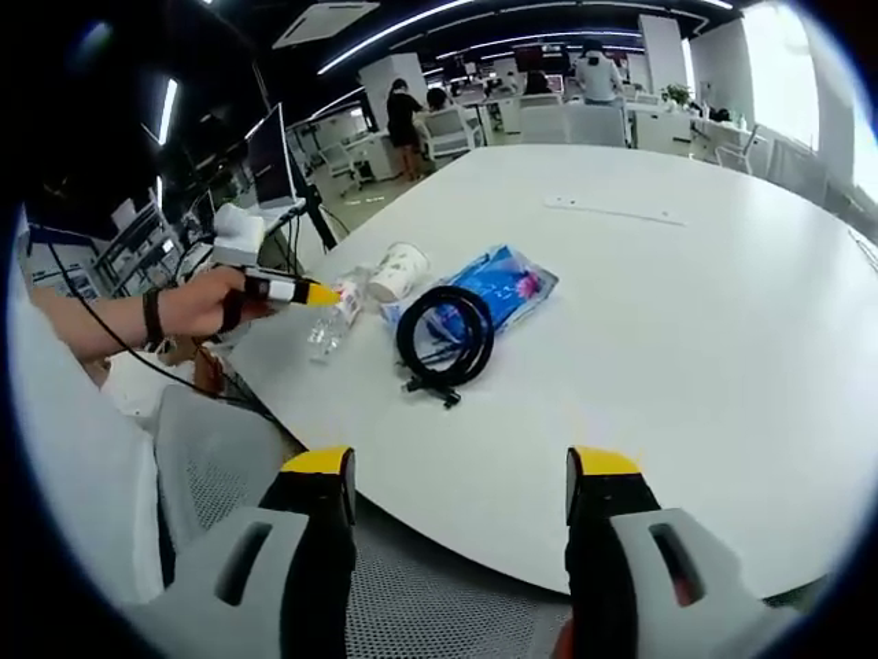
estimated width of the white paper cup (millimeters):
58
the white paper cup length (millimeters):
94
